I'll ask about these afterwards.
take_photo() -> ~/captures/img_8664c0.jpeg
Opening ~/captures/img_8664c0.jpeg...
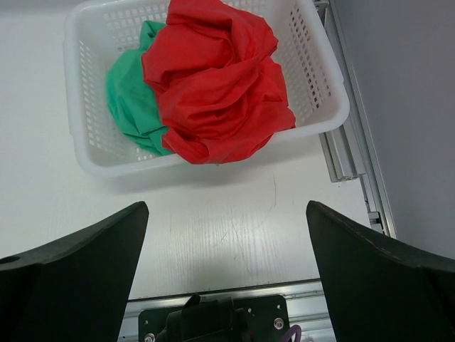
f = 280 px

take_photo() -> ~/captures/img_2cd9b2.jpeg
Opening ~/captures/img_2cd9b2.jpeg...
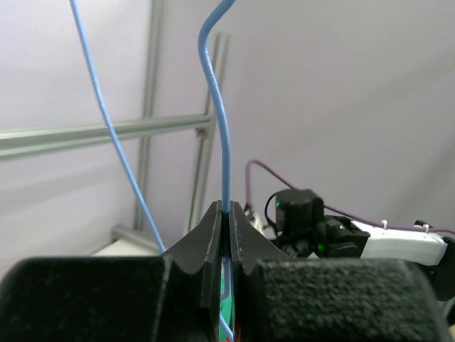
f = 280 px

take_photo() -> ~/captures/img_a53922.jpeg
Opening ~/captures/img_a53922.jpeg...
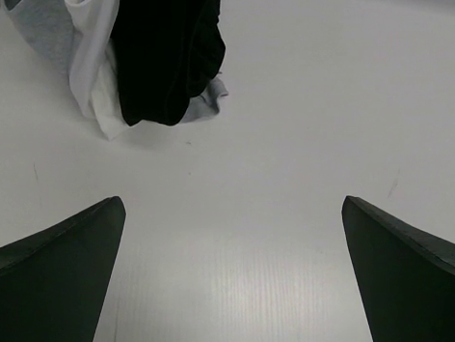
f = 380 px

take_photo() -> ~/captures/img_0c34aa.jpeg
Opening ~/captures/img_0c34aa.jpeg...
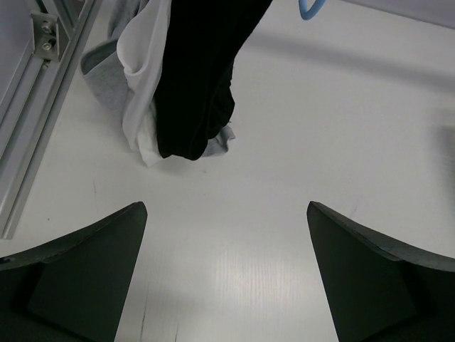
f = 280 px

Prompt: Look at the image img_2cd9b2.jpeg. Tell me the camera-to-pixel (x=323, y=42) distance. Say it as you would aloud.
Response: Sixty-nine centimetres.

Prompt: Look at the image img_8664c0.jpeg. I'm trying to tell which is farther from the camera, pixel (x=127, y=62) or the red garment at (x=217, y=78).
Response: Pixel (x=127, y=62).

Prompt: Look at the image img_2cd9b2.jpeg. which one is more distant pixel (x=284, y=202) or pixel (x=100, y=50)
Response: Pixel (x=100, y=50).

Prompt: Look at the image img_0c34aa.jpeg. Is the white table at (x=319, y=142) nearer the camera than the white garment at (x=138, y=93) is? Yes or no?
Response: No.

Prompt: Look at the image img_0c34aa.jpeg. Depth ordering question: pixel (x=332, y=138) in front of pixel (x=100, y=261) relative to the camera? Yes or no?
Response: No.

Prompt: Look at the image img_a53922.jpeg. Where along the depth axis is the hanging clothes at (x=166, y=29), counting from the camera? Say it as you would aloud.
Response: Twenty-seven centimetres.

